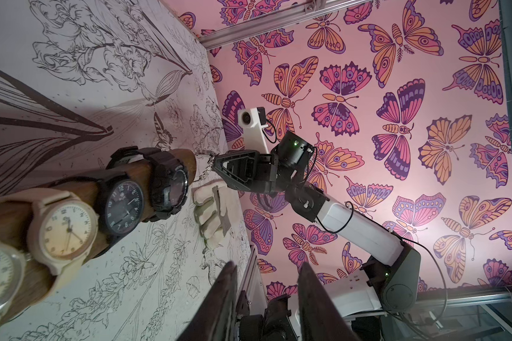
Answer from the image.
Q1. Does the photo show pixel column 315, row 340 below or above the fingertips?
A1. below

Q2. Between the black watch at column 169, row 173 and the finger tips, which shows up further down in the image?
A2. the finger tips

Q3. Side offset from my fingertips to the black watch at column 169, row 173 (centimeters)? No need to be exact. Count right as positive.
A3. -10

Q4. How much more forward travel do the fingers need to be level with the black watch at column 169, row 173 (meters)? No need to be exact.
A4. 0.11

